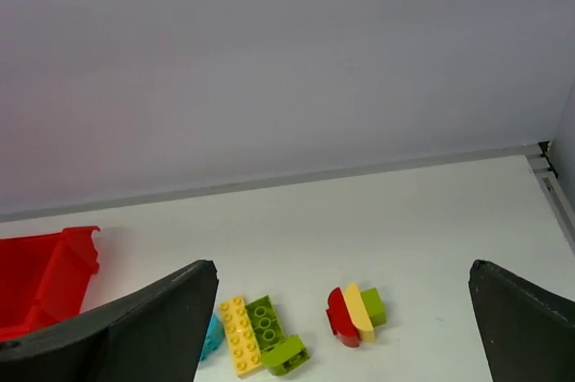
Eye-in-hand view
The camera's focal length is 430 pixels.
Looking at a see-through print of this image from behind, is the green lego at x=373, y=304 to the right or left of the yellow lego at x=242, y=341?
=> Left
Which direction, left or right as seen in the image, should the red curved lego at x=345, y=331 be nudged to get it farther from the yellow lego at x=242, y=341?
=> Right
